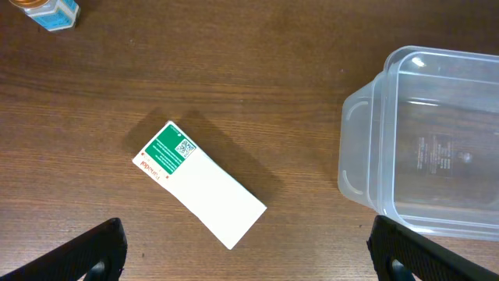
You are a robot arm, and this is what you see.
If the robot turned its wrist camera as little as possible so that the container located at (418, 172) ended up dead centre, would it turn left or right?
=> right
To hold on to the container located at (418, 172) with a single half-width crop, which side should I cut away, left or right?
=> left
